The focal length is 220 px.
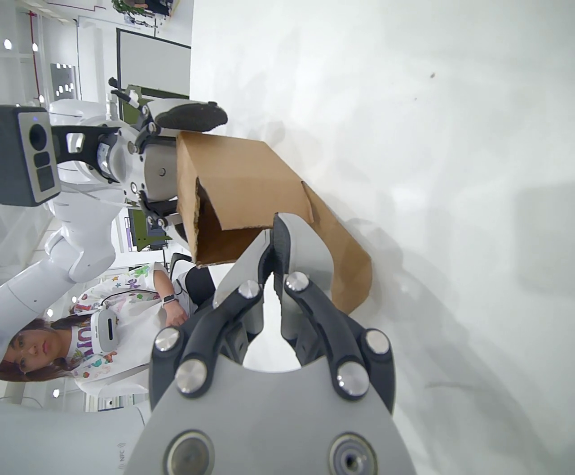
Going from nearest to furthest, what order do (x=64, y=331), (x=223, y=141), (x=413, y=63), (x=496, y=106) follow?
(x=496, y=106), (x=413, y=63), (x=223, y=141), (x=64, y=331)

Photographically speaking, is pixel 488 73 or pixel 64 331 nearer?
pixel 488 73

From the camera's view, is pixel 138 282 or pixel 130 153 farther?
pixel 138 282

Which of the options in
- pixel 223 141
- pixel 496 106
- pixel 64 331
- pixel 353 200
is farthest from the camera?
pixel 64 331

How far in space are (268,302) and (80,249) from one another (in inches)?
16.55

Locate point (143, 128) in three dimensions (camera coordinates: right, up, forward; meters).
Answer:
(-0.118, 0.085, 0.182)

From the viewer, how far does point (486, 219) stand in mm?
75

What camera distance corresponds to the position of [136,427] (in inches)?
13.72

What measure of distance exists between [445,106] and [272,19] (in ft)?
0.636

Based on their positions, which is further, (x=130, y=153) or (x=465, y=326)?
(x=130, y=153)

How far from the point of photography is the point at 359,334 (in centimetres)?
7.0

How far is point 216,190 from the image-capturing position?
14.1 cm

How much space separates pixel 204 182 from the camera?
0.141 metres

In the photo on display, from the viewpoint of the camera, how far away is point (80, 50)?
4197mm

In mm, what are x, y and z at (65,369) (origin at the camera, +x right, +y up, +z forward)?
(-750, -497, 683)

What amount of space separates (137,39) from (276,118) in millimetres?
1617

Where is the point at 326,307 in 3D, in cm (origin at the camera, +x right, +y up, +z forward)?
(1.6, -2.8, 7.4)

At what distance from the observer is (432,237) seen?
93mm

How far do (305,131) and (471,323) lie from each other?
0.500 ft

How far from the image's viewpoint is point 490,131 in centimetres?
7.1

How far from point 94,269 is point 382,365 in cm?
59.1

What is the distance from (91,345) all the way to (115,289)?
21.5cm

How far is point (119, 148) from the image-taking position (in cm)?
20.7
